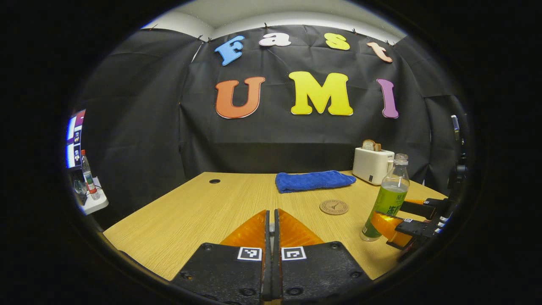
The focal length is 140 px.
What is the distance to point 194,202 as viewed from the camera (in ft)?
1.170

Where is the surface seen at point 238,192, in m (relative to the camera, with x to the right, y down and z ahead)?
(-0.121, 0.150, 0.463)

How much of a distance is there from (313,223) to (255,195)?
22.4 cm

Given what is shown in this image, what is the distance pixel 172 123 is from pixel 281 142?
0.690 metres

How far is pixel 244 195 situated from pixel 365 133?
70.3 cm

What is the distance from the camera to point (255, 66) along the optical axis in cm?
66.6

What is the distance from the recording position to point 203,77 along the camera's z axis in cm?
68.9

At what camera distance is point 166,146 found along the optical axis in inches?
24.59

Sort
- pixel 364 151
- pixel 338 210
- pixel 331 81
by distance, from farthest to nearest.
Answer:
pixel 331 81, pixel 364 151, pixel 338 210

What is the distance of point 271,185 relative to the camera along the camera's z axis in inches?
21.04

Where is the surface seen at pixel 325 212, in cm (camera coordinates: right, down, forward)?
(14.5, 17.6, 31.5)

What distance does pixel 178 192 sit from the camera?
0.414m

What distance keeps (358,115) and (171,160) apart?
44.23 inches

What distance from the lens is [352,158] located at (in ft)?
2.128

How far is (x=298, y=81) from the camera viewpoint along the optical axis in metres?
0.630

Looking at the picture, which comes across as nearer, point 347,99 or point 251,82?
point 347,99

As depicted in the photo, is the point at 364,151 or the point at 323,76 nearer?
the point at 364,151

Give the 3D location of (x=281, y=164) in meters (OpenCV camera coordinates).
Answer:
(0.050, 0.052, 0.694)

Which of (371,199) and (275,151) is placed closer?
(371,199)

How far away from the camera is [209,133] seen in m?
0.713

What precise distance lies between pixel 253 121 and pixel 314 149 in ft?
1.178

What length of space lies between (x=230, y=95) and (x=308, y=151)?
22.45 inches

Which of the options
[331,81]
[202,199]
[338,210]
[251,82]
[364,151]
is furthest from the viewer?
[251,82]
